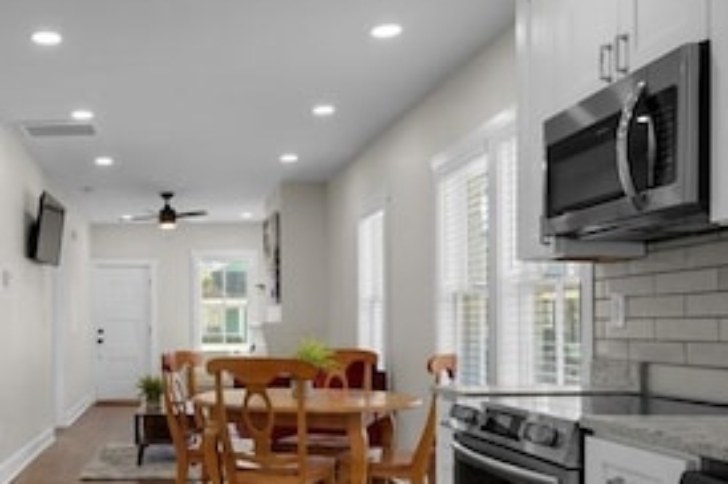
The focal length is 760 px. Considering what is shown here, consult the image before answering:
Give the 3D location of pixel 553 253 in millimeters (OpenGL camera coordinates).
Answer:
(609, -56, -2885)

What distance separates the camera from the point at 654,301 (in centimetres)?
289

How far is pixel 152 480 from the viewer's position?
525 centimetres

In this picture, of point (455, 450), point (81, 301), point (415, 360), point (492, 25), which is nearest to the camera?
point (455, 450)

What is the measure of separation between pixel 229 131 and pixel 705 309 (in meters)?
3.86

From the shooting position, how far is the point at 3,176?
5.08 m

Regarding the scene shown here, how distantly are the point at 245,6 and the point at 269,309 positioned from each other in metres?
5.70

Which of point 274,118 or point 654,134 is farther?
point 274,118

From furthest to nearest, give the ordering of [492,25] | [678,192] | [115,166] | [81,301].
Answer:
1. [81,301]
2. [115,166]
3. [492,25]
4. [678,192]

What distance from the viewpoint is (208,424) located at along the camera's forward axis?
377 centimetres

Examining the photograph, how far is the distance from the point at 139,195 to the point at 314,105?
3.57 m

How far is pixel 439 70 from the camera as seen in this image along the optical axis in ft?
15.3

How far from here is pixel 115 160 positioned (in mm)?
6409

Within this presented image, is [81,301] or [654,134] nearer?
[654,134]

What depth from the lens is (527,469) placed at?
88.2 inches

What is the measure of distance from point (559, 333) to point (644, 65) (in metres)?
1.64

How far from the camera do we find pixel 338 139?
6216 mm

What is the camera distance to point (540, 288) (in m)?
3.94

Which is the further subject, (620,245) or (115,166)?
(115,166)

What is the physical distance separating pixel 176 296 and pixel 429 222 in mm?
5966

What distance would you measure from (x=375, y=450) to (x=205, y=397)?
1403 mm

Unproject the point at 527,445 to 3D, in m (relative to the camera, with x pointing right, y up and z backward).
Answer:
(0.43, -0.57, -2.26)

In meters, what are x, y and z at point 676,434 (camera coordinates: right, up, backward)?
(0.63, -0.42, -1.79)
